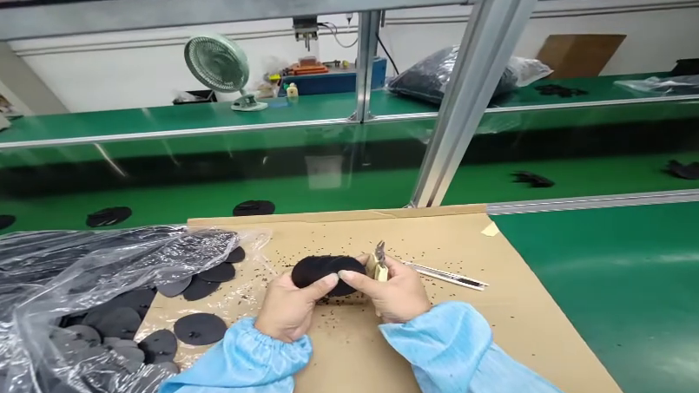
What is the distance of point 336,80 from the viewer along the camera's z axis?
1.443m

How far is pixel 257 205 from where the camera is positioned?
1.844ft

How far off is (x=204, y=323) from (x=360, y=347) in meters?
0.212

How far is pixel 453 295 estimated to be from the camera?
377mm

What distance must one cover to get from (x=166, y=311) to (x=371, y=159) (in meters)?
1.489

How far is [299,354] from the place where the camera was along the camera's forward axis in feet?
0.815

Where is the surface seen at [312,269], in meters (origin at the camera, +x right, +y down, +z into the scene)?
(-0.043, 0.112, 0.301)

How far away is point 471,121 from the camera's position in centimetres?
40.0

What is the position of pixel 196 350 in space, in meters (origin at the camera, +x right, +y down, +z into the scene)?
(-0.190, 0.251, 0.279)

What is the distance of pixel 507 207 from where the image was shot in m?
0.488

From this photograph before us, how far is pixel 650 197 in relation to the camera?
0.570m

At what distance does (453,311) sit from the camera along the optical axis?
26.1 cm

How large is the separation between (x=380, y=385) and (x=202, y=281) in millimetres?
307

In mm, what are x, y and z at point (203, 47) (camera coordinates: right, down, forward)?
(-489, -644, 986)

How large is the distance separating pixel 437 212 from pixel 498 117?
99.3 cm

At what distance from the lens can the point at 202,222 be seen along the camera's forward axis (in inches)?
18.63

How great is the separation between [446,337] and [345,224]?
11.48 inches
